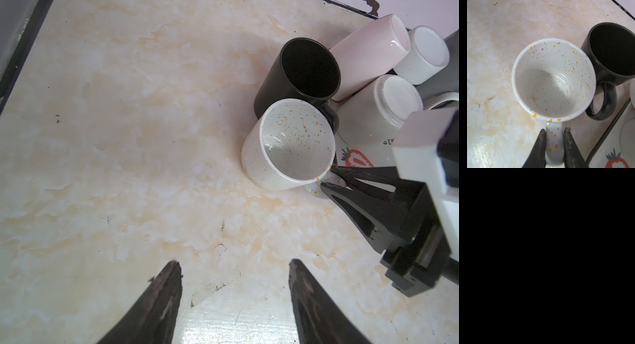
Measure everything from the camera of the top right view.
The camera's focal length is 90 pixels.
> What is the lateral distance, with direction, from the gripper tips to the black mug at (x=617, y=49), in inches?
4.1 inches right.
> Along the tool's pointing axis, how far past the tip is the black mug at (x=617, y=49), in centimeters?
About 9.5 centimeters.
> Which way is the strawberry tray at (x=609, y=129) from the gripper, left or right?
Right.
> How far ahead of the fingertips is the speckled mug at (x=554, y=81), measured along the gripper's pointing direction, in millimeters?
About 106 millimeters.
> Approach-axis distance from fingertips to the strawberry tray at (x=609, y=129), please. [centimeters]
About 4.3 centimeters.
